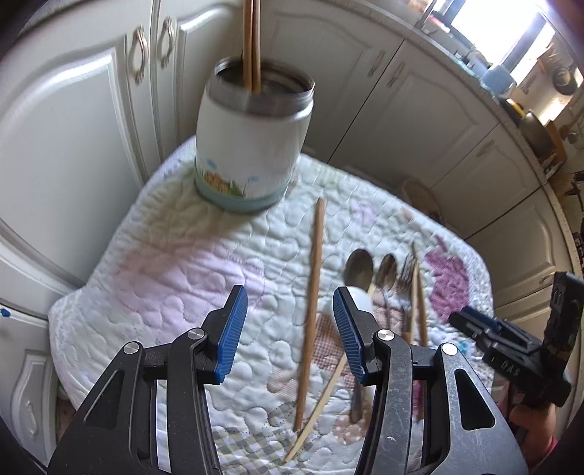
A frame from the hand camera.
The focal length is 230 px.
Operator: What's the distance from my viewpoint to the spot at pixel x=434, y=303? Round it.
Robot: 25 centimeters
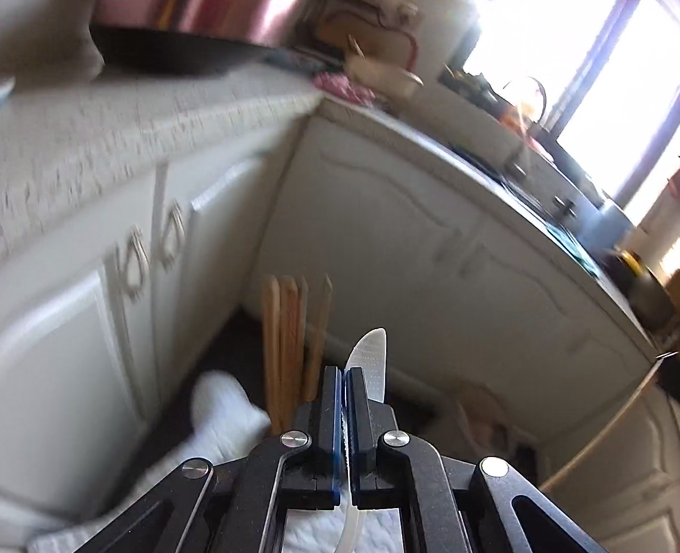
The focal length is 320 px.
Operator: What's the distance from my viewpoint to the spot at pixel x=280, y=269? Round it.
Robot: 90 centimeters
